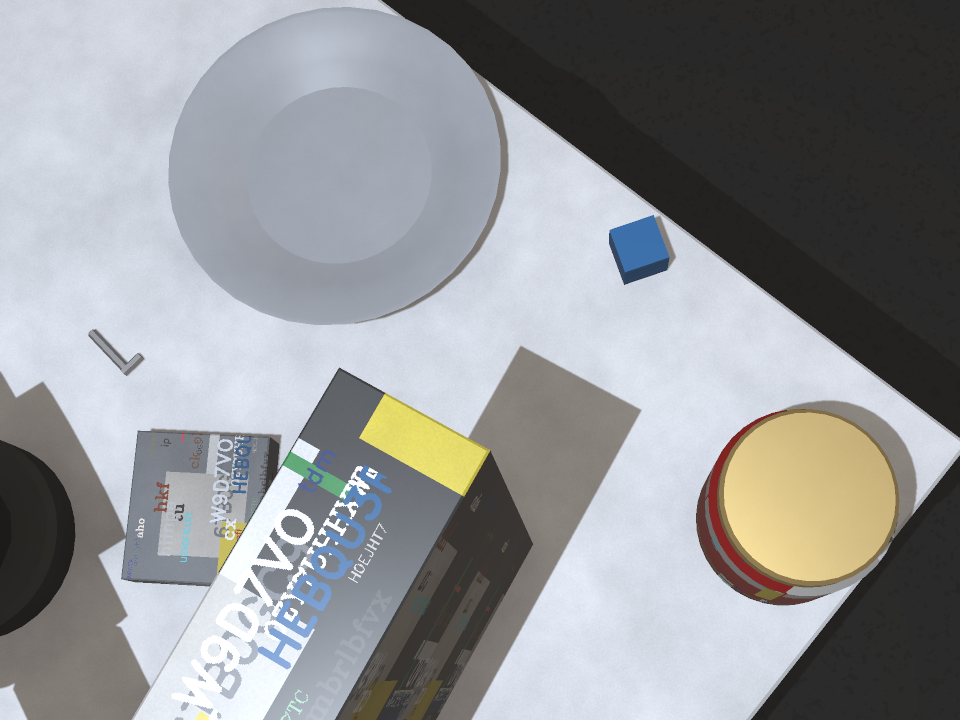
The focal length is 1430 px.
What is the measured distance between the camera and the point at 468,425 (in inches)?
30.57

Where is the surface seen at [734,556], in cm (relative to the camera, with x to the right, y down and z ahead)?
(11.7, 9.0, 65.9)

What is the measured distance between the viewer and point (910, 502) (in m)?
0.75

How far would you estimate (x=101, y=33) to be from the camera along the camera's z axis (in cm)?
84.5

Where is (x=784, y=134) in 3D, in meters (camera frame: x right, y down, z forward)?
(0.356, -0.264, 1.675)

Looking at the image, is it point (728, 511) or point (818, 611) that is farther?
point (818, 611)

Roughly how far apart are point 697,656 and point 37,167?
0.46 m

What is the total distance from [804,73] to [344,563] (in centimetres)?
137.6

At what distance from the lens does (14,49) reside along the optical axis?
0.85m

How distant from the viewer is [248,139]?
0.82 metres

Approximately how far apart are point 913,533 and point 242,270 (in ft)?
3.32

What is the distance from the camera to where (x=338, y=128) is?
32.11 inches

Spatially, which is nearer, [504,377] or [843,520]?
[843,520]

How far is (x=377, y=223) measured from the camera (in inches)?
31.55

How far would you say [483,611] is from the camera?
68.9 centimetres

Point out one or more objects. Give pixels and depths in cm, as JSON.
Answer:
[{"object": "hex key", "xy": [114, 354], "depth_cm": 79.6}, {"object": "plate", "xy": [334, 166], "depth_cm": 81.1}]

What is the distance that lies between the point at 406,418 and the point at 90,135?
45.4 centimetres

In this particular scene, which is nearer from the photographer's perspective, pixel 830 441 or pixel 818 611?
pixel 830 441
